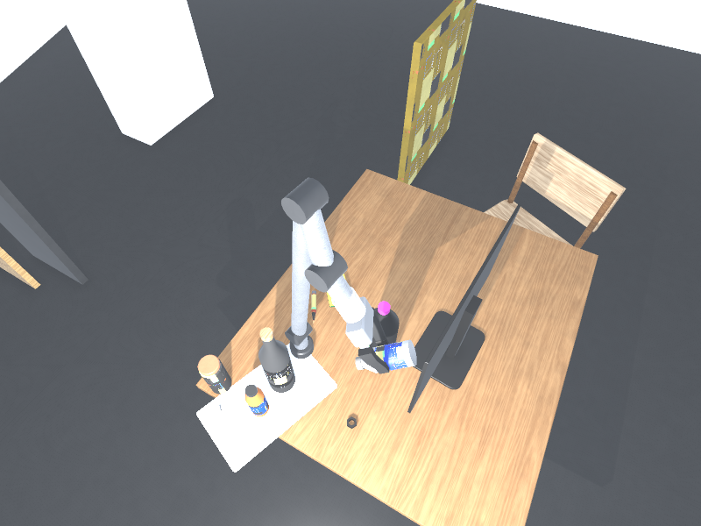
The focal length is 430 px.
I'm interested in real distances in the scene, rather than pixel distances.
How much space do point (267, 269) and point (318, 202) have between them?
1.783 meters

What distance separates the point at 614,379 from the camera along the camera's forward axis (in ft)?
6.745

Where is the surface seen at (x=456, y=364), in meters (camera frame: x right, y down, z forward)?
(0.314, 0.301, 1.273)

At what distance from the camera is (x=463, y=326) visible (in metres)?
1.124

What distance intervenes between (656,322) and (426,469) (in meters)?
1.814

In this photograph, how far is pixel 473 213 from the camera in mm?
1645

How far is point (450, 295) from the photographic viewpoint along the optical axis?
1.426 metres

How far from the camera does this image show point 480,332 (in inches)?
52.54

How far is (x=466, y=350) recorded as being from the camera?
4.264 ft

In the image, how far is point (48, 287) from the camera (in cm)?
236.4

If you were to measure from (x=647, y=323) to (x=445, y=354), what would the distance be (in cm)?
157.3

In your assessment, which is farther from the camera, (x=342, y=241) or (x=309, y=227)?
(x=342, y=241)

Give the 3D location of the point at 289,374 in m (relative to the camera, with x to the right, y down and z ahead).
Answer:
(-0.167, 0.306, 1.170)

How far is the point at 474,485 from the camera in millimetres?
1091

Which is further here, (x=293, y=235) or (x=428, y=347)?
(x=428, y=347)

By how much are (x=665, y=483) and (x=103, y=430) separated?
2.430m

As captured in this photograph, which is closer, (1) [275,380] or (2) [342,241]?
(1) [275,380]
